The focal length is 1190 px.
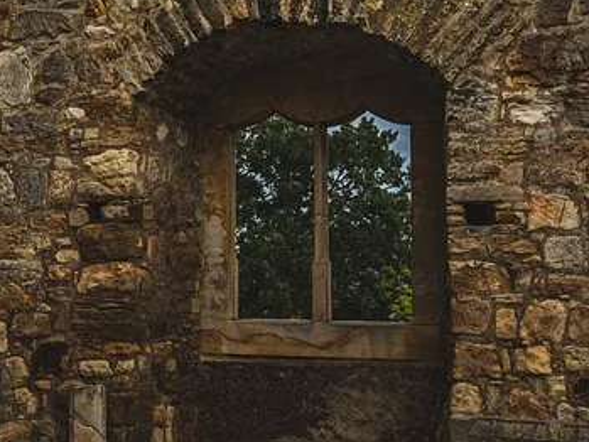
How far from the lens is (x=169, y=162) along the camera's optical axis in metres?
6.80

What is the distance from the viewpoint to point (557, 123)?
5.87 m

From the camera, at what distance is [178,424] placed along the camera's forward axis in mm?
6943

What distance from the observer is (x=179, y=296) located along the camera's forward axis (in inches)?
274

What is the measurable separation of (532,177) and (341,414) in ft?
6.04

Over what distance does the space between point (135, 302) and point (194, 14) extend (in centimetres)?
159

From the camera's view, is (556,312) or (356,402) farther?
(356,402)

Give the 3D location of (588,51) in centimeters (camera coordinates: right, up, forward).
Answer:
(139, 82, 585)

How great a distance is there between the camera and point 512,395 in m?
5.86

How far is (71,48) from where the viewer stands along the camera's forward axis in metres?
6.51

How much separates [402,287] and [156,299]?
7120 mm

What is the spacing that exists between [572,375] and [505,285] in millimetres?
494

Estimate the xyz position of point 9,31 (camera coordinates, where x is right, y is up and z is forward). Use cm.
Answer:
(-162, 107, 656)

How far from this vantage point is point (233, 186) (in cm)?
736

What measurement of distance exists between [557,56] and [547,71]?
9 cm

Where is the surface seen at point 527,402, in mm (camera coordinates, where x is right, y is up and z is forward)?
(1062, -828, 5840)

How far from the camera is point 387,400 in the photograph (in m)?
6.81

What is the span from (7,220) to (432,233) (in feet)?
7.84

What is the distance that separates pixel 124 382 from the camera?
6.44 meters
